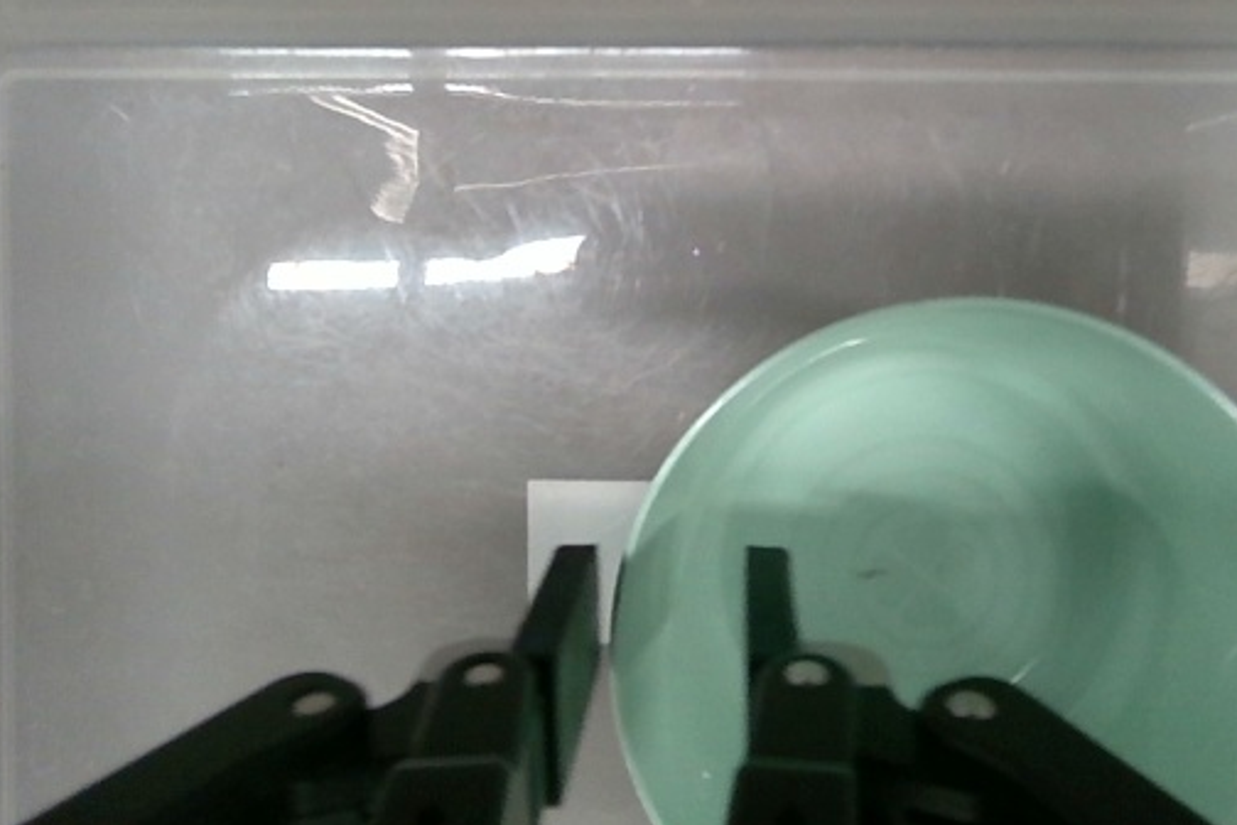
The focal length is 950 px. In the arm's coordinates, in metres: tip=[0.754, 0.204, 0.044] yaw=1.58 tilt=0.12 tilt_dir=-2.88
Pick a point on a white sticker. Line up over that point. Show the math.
White sticker: pixel (568, 519)
Spot straight below the gripper: (678, 599)
Gap right in the picture ≈ -0.026 m
Gap up in the picture ≈ 0.010 m
Picture right, in the arm's axes = (cos(yaw), sin(yaw)) = (cos(1.58), sin(1.58)) = (-0.009, 1.000)
Picture up, in the arm's axes = (-sin(yaw), cos(yaw)) = (-1.000, -0.009)
Move = gap right × picture right + gap up × picture up = -0.026 × (-0.009, 1.000) + 0.010 × (-1.000, -0.009) = (-0.010, -0.026) m
New position = tip + move = (0.754, 0.204) + (-0.010, -0.026) = (0.744, 0.178) m
Length of the move = √((-0.010)² + (-0.026)²) = 0.028 m
Lined up before moving (within 0.02 m)? 0.028 ≥ 0.02, so no
